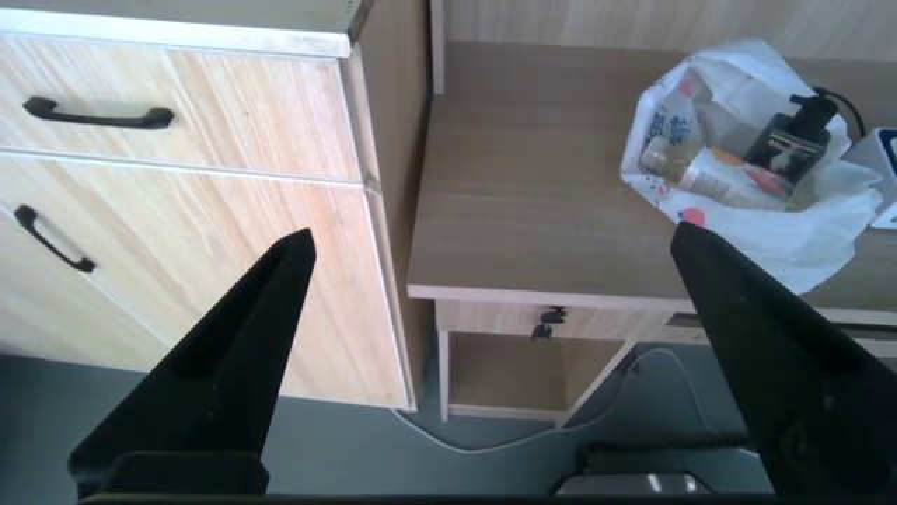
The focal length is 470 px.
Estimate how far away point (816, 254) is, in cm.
45.3
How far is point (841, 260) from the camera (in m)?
0.465
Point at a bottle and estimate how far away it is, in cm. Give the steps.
Position in the image: (786, 152)
Opposite edges: (772, 118), (821, 155)
Size in the image = sqrt((821 - 772)^2 + (155 - 118)^2) = 61 px
Real size: about 6.5 cm
Distance = focal length * real size / size in the image = 470 * 6.5 / 61 = 50.1 cm
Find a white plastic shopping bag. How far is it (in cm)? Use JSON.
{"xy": [711, 103], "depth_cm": 62.9}
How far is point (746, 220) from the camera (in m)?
0.456
